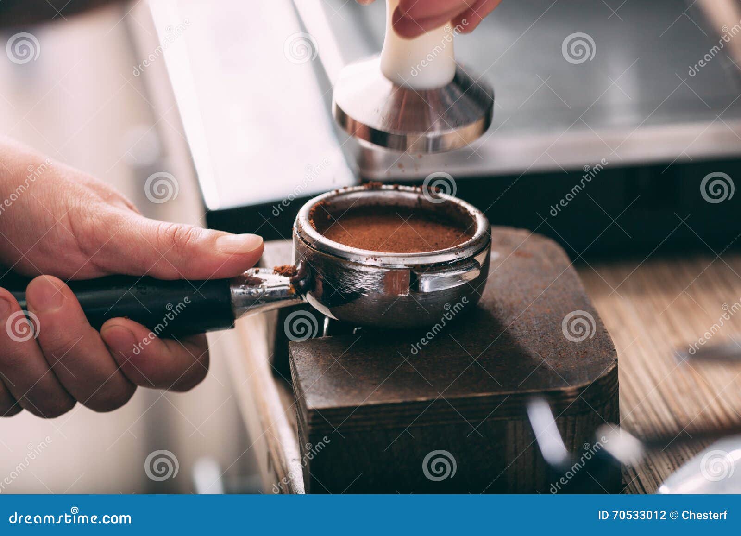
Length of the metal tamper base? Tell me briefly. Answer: Roughly 5.8cm at its longest.
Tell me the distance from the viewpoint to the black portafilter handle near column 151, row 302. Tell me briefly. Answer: The black portafilter handle near column 151, row 302 sits about 39.3cm away.
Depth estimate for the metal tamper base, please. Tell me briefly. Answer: I'd estimate 38.5cm.
